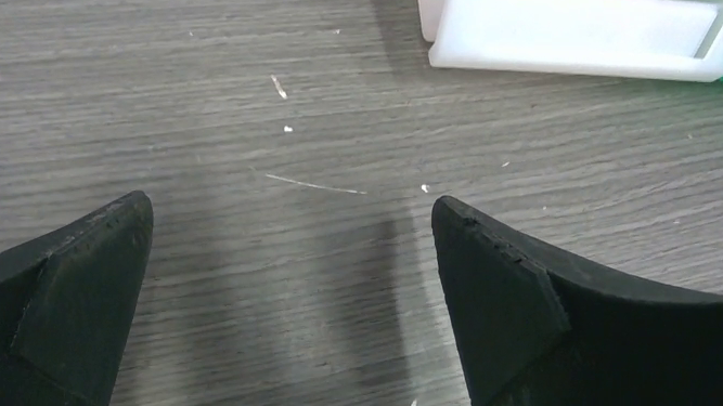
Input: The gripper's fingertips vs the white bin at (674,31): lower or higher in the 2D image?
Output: lower
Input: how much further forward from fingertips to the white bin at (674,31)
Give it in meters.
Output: approximately 0.056 m
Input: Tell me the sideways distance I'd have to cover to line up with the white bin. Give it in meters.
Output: right by 0.137 m
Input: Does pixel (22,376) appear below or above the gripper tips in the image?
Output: below
